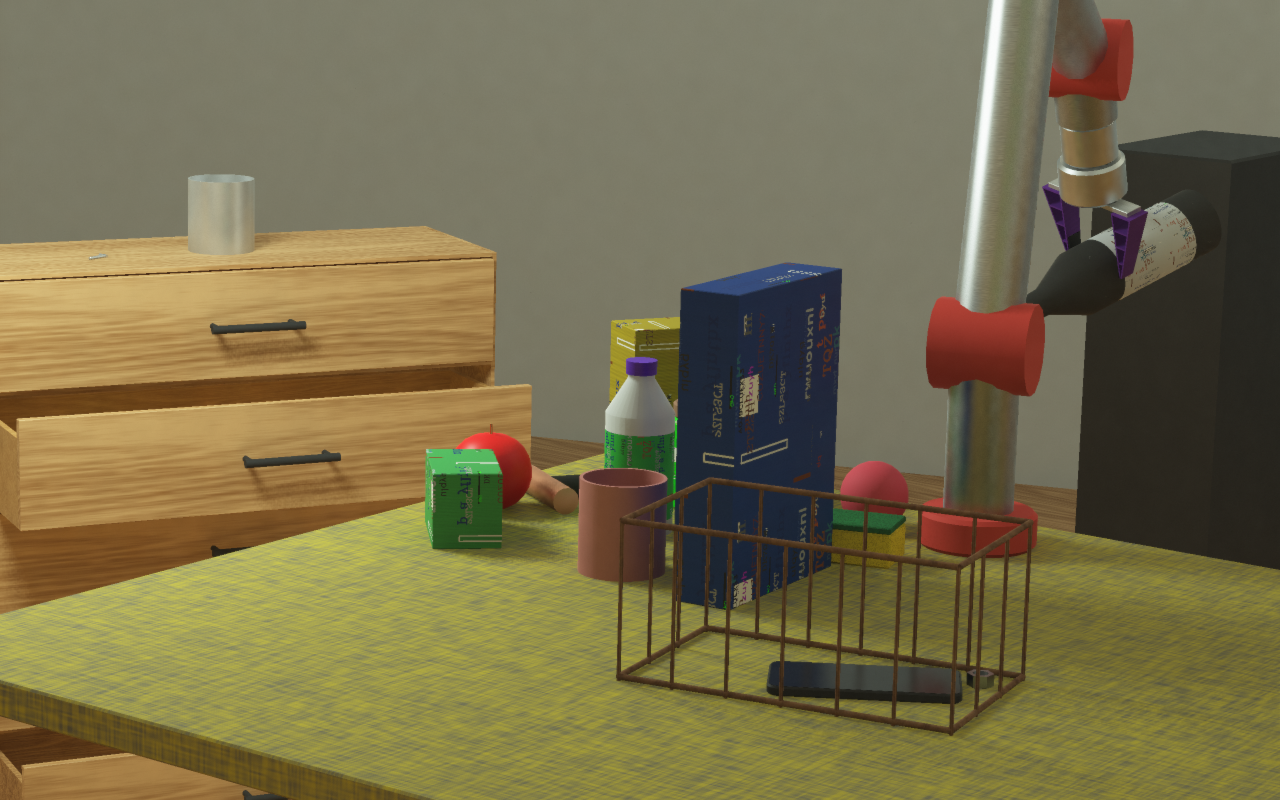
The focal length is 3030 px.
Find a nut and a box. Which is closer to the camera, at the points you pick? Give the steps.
Nut: pixel (984, 679), depth ≈ 243.3 cm
Box: pixel (463, 499), depth ≈ 283.0 cm
Depths: 243.3 < 283.0
Closer to the camera: nut
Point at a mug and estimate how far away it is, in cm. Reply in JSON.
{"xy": [602, 523], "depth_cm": 273.0}
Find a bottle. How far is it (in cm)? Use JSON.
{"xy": [1158, 255], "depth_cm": 336.2}
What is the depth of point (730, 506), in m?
2.630
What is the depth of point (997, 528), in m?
2.845
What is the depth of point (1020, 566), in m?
2.826
